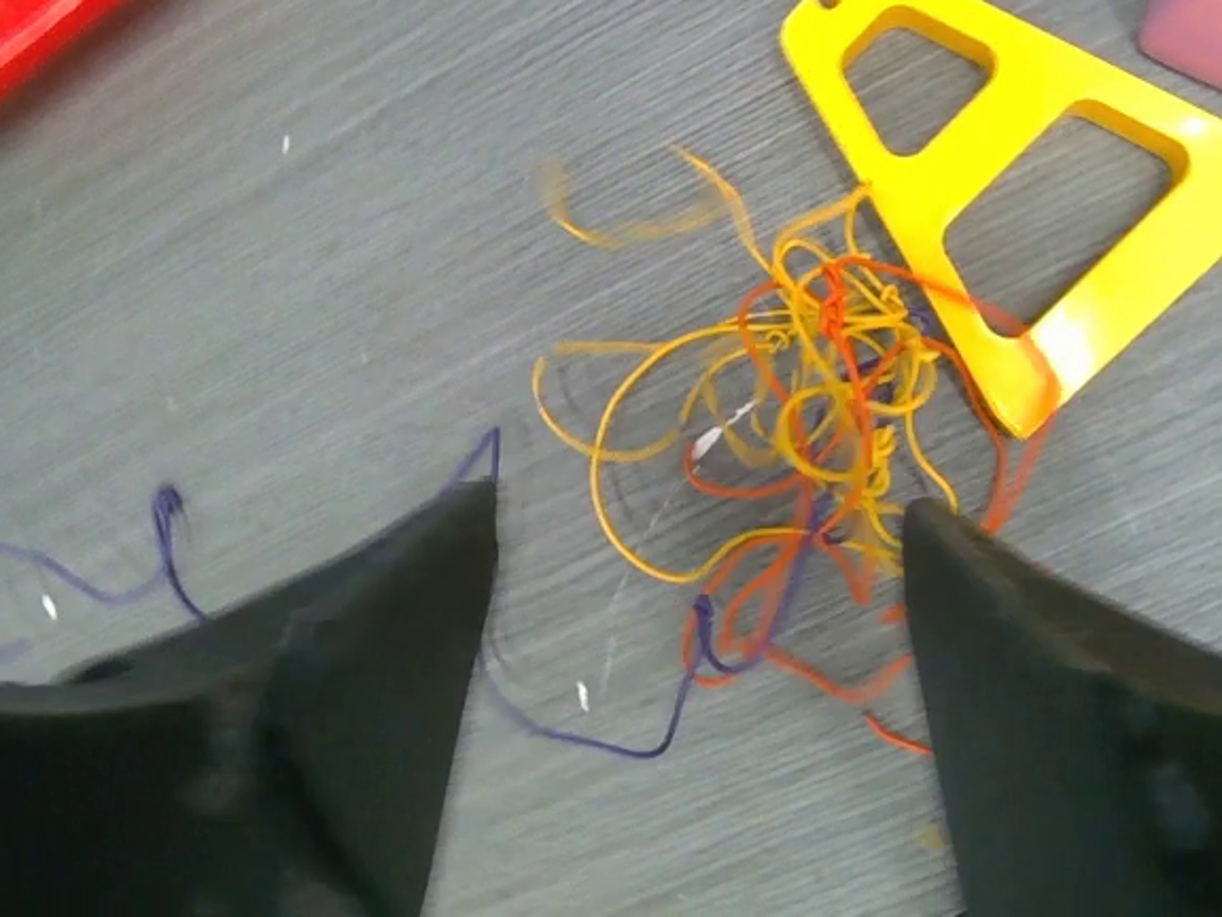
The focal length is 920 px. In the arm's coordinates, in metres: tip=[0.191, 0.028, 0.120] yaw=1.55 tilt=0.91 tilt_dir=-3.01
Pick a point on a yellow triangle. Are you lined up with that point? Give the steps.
Yellow triangle: at (1040, 217)
Where the gripper would land if it went straight down: (781, 474)
Gap right in the image ~ 0.072 m
Gap up in the image ~ 0.071 m
Image right, in the arm's axes = (cos(yaw), sin(yaw)) = (cos(1.55), sin(1.55)) = (0.021, 1.000)
Image up, in the arm's axes = (-sin(yaw), cos(yaw)) = (-1.000, 0.021)
Move = gap right * image right + gap up * image up = 0.072 * (0.021, 1.000) + 0.071 * (-1.000, 0.021) = (-0.069, 0.073) m
New position = tip + move = (0.191, 0.028) + (-0.069, 0.073) = (0.122, 0.101) m
Distance to move = sqrt((-0.069)**2 + 0.073**2) = 0.100 m
Lined up (within 0.02 m)? 0.100 >= 0.02, so no
